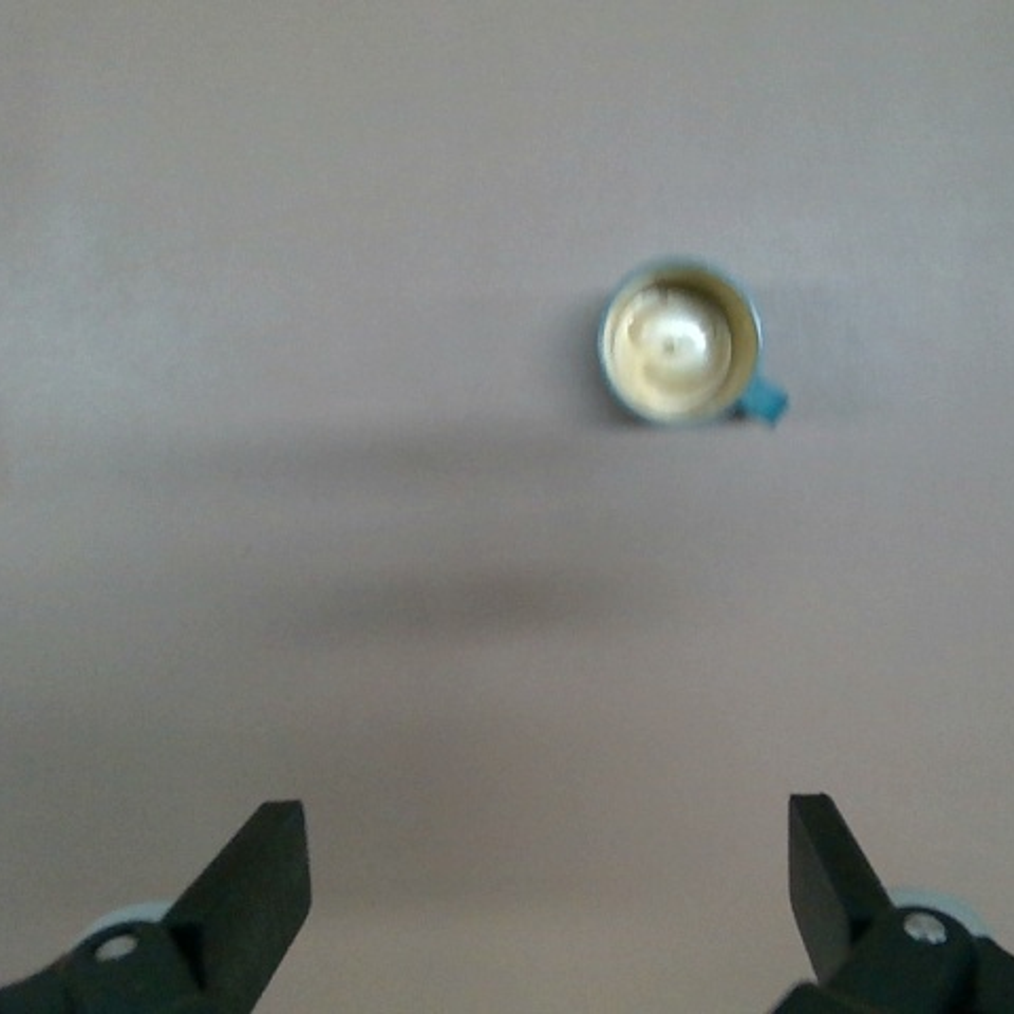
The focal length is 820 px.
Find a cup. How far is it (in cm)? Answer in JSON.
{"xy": [681, 339], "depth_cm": 49.5}
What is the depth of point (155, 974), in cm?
9.7
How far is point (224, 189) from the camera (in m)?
0.497
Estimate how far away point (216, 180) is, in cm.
49.7
